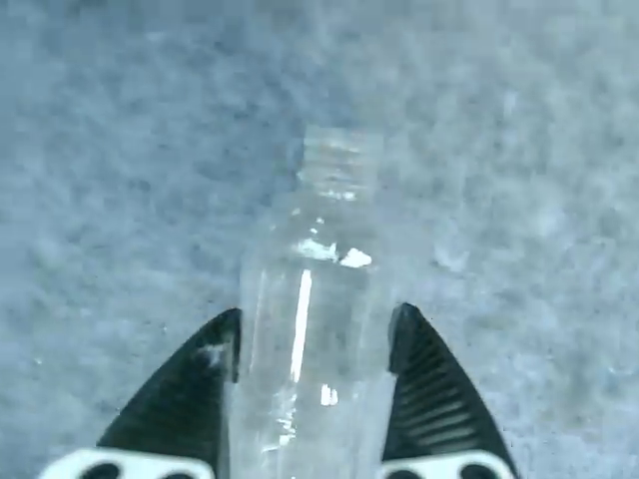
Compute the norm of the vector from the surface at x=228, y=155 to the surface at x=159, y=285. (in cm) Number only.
4.6
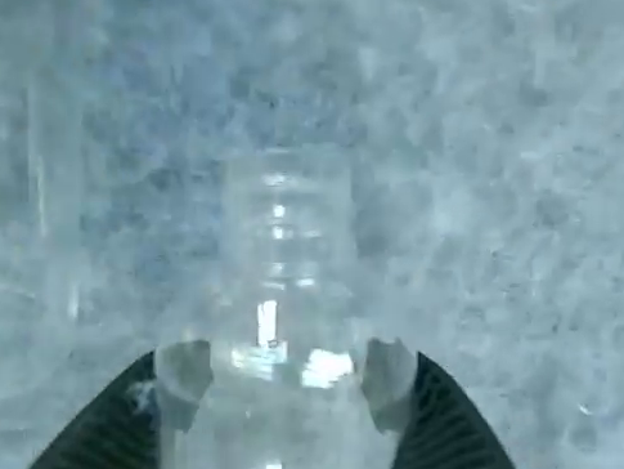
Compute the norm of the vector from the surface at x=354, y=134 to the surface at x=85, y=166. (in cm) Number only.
5.6
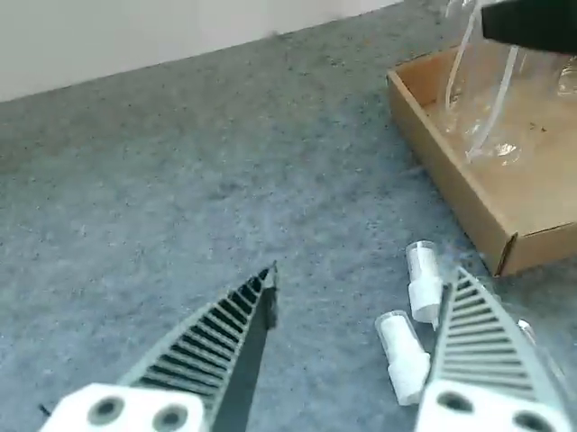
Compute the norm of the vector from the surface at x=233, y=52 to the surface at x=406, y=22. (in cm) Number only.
17.3
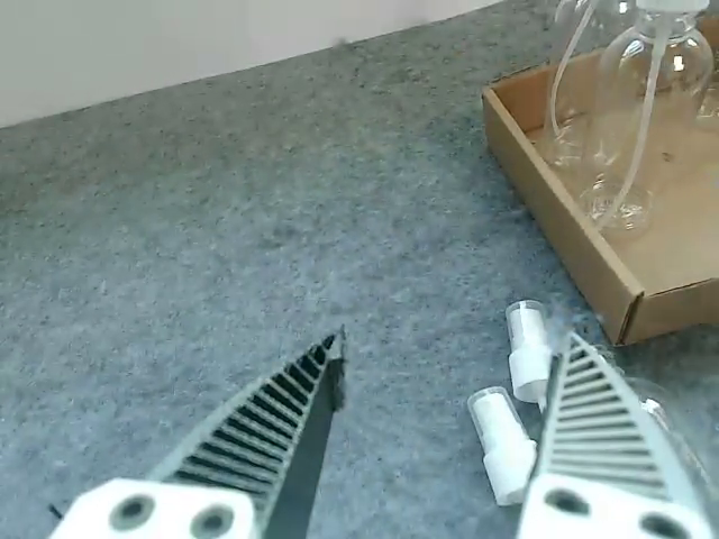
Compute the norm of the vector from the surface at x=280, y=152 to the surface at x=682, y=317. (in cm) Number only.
26.1
